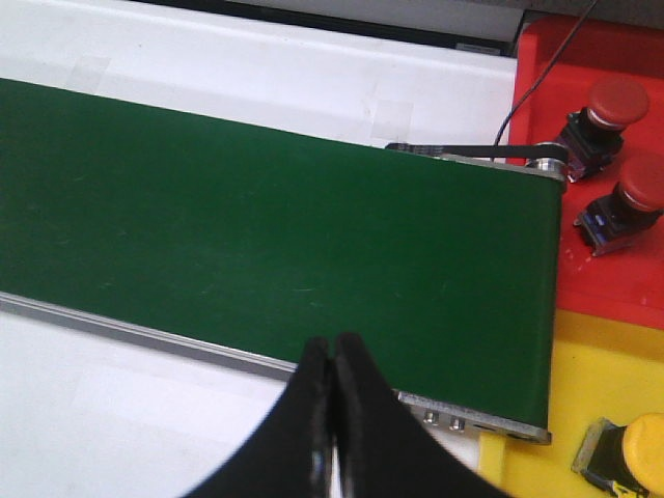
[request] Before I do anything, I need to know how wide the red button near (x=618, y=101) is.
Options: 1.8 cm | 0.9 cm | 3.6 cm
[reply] 3.6 cm
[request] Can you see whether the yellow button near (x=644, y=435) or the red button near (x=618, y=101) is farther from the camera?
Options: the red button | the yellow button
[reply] the red button
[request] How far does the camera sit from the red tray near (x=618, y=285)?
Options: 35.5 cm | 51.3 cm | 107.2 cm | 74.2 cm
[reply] 35.5 cm
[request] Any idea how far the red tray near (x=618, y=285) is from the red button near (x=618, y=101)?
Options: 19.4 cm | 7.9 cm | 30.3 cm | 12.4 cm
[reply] 12.4 cm
